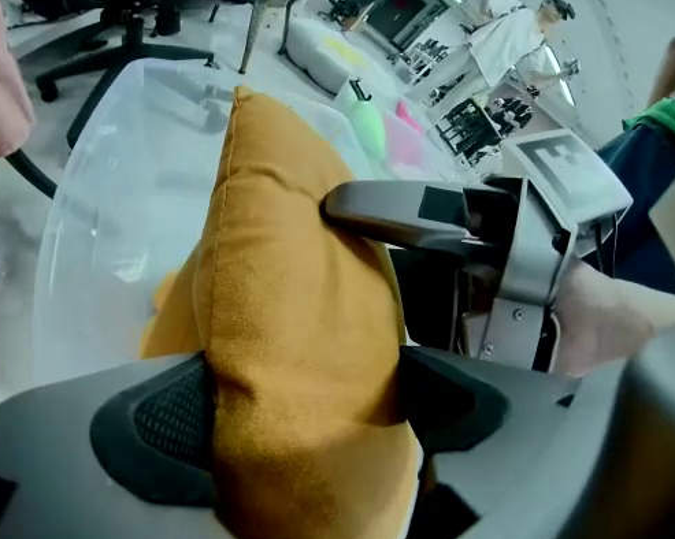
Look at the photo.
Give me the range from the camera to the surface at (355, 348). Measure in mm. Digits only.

81

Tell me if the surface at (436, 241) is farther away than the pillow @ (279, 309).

Yep.

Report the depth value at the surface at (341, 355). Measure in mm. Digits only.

77

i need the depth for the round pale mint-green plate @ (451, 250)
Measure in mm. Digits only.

Not found.

